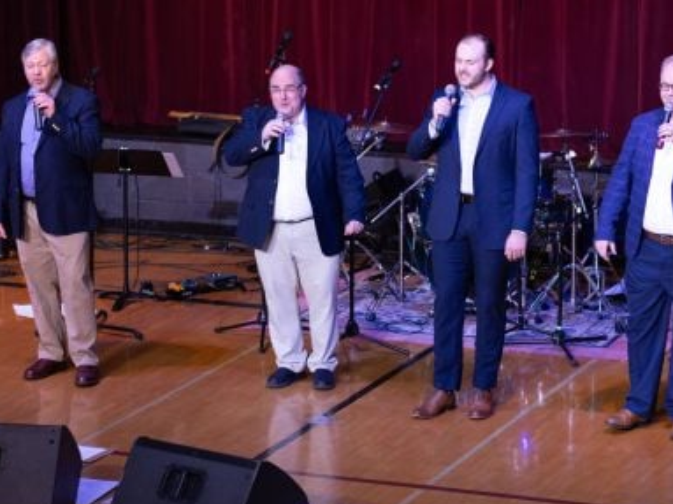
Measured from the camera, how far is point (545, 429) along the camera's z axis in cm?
813

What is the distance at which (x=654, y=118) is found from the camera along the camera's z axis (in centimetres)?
782

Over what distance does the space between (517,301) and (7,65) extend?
5.36 metres

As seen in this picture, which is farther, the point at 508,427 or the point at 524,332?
the point at 524,332

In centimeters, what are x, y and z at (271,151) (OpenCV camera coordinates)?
(-31, -48, 843)

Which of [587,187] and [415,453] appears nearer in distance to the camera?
[415,453]

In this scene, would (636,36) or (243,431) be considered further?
(636,36)

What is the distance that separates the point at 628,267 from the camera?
315 inches

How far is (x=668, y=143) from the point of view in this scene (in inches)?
302

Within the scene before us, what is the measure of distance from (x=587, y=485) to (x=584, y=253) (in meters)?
3.45

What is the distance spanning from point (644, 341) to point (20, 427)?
9.49 ft

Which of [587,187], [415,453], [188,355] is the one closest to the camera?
[415,453]

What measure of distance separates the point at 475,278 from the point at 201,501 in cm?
228

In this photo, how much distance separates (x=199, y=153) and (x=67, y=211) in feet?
13.8

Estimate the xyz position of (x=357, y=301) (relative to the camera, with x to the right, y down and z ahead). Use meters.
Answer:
(0.13, 0.30, 10.83)

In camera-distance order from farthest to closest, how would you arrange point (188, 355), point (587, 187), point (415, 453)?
point (587, 187) > point (188, 355) > point (415, 453)

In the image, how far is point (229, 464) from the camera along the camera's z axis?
6323mm

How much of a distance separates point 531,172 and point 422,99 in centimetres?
446

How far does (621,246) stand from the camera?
1010cm

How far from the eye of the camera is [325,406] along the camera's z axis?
8532mm

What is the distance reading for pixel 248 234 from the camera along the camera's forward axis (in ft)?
28.1

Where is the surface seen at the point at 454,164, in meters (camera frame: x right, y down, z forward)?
(0.54, -0.40, 8.05)

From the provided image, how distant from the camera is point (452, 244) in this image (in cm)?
807
